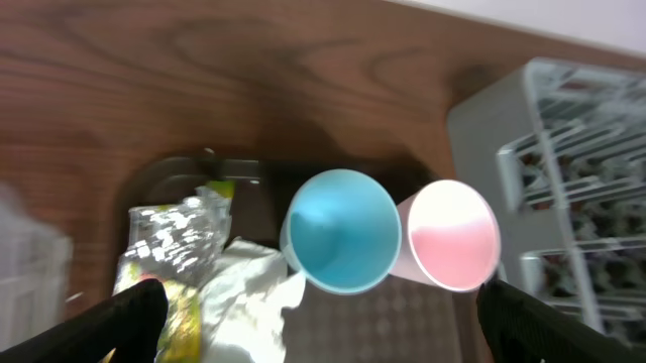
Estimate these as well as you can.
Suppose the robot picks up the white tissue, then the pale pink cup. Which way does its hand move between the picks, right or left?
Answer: right
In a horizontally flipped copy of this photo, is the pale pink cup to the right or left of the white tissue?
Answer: left
